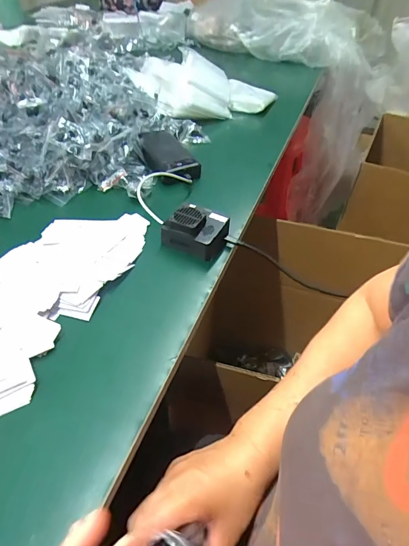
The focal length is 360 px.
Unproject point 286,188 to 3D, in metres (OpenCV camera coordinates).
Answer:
(0.357, -0.366, 1.585)

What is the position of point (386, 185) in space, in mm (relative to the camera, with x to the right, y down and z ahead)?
(521, -251, 1041)

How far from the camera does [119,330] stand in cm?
41.7

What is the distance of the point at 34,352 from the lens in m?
0.383

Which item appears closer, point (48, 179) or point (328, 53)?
point (48, 179)

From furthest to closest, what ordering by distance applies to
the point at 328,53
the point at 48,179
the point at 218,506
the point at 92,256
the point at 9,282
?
the point at 328,53
the point at 48,179
the point at 92,256
the point at 9,282
the point at 218,506

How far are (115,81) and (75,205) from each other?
339 millimetres

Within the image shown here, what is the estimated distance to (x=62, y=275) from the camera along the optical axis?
1.478 feet

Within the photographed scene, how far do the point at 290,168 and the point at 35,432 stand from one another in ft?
4.893

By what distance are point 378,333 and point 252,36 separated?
4.030 feet

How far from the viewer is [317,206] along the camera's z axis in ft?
5.595

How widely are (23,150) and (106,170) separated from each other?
12.9cm

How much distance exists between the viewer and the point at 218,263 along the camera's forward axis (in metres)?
0.494

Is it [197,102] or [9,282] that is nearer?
[9,282]

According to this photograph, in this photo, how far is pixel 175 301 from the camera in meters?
0.453

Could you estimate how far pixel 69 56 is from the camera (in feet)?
2.460

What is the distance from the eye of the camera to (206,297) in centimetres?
44.9

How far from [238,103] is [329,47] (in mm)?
552

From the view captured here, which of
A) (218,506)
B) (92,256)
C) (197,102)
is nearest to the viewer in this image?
(218,506)

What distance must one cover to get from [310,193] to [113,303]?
1383mm

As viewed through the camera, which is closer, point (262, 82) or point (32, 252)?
point (32, 252)

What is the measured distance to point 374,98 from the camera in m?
1.569

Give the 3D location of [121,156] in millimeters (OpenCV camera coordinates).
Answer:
(-146, -203, 637)
